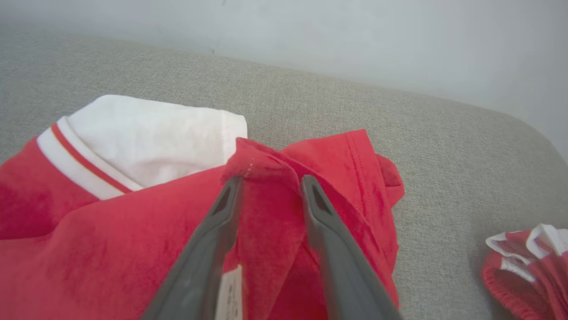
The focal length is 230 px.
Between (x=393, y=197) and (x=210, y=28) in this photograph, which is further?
(x=210, y=28)

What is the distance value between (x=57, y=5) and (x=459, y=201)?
62.6cm

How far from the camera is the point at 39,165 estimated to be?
4.37 inches

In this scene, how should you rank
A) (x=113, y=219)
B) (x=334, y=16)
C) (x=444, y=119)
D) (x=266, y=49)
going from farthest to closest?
(x=266, y=49), (x=334, y=16), (x=444, y=119), (x=113, y=219)

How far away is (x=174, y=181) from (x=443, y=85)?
46.0 centimetres

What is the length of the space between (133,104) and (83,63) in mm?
150

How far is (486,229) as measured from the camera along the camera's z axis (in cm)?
18.1

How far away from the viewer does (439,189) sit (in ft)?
0.643

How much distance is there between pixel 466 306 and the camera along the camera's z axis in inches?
5.73

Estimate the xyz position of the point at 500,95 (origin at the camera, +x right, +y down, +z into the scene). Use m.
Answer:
(0.386, -0.116, 0.402)

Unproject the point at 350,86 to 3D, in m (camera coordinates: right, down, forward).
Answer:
(0.079, -0.087, 0.278)

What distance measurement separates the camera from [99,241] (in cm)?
10.4

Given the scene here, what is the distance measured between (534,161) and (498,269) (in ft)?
0.608

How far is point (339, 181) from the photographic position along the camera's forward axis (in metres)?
0.169

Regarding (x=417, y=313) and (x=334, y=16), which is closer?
(x=417, y=313)

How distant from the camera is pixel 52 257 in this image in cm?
9.5

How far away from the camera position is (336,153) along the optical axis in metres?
0.188

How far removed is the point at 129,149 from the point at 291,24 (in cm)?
32.0

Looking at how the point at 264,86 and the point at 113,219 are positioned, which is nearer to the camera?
the point at 113,219

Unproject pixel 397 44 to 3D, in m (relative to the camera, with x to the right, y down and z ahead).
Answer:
(0.175, -0.179, 0.363)

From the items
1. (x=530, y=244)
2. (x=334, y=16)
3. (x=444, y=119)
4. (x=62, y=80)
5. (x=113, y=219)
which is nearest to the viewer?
(x=113, y=219)

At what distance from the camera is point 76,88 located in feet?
0.678

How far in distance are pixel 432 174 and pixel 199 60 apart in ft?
0.875
